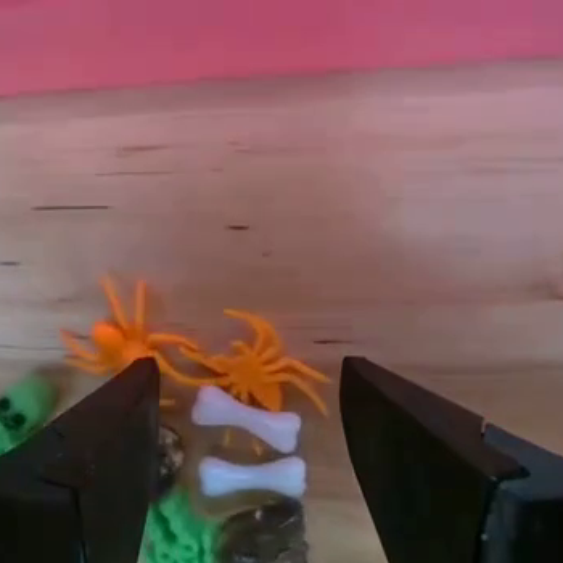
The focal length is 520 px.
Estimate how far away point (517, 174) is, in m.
0.11
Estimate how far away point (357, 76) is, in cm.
10.8
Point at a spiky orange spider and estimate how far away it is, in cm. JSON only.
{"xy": [124, 343], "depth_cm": 12.4}
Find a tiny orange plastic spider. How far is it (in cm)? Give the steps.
Position in the image: (256, 370)
Edges: (246, 402), (273, 326)
Size in pixels = sqrt((273 - 246)^2 + (402 - 326)^2) = 81 px
Real size: about 1.9 cm
Distance from the camera = focal length * real size / size in pixels = 520 * 1.9 / 81 = 12.2 cm
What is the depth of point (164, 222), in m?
0.12
